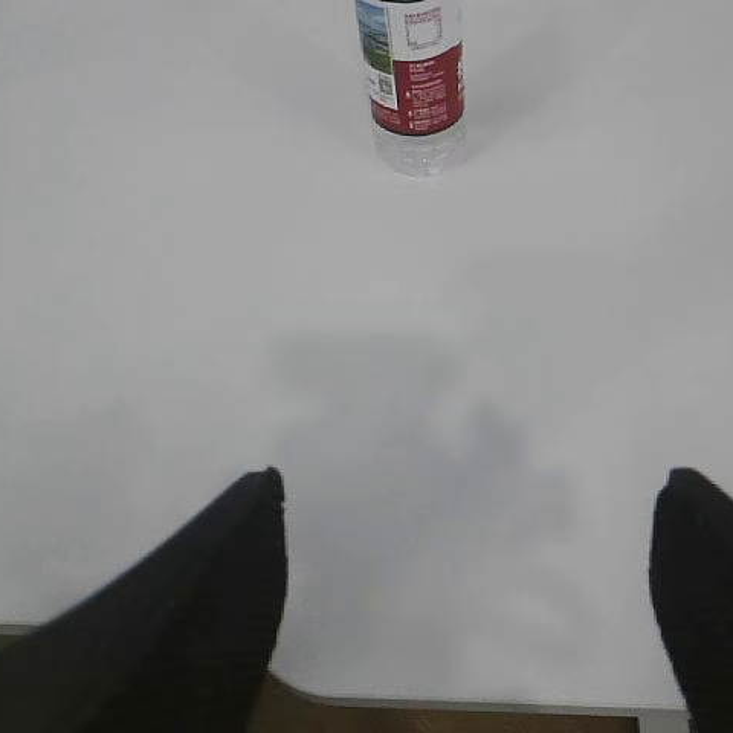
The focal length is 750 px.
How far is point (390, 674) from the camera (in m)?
0.32
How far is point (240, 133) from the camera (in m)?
0.55
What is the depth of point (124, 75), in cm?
59.9
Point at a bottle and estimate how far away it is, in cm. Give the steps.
Location: (411, 38)
Edge pixels: (369, 88), (463, 86)
Apparent size = sqrt((463 - 369)^2 + (88 - 86)^2) = 94 px
Physical size: about 6.0 cm
Distance = focal length * physical size / apparent size = 750 * 6.0 / 94 = 47.9 cm
